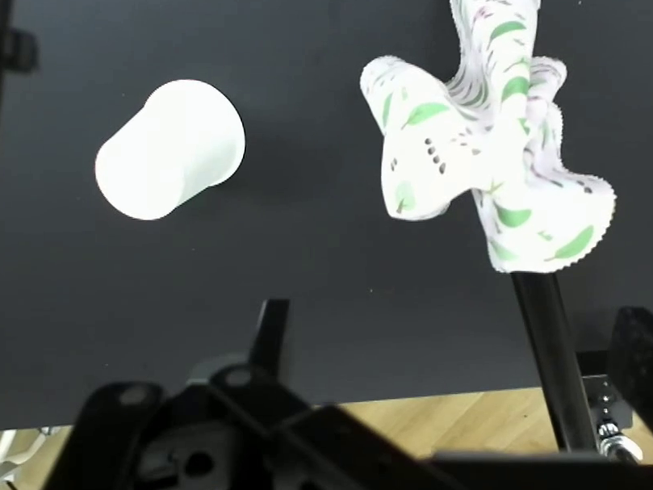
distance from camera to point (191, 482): 5 inches.
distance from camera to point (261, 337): 5 inches.
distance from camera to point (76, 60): 19 inches.
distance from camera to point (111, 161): 16 inches.
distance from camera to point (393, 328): 22 inches.
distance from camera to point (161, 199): 16 inches.
